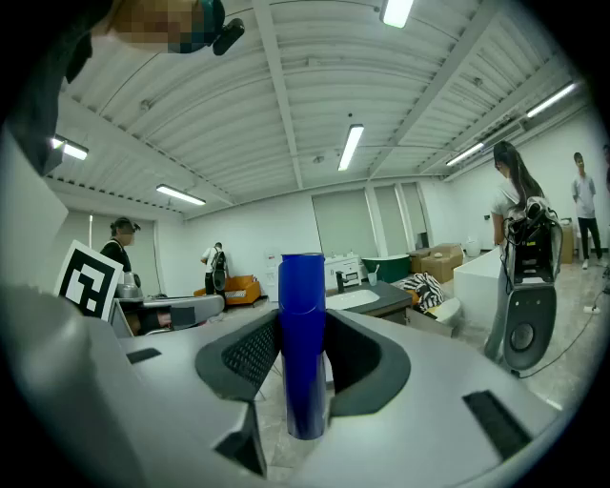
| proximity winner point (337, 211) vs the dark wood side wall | Not found. |
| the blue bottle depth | 0.1 metres. |
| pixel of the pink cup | Not in view. |
